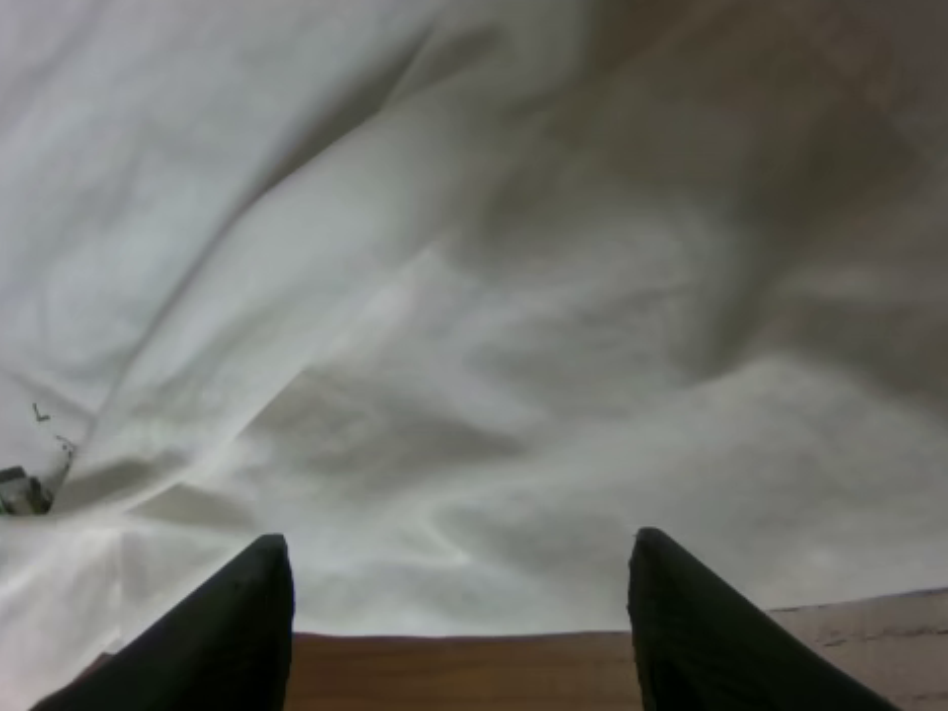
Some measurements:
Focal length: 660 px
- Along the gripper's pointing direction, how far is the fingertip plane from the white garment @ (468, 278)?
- 6.4 centimeters.
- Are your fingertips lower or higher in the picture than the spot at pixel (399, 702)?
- Higher.
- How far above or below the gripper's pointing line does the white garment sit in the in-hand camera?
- Up by 2.5 centimeters.
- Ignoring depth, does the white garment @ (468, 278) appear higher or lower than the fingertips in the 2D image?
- Higher.
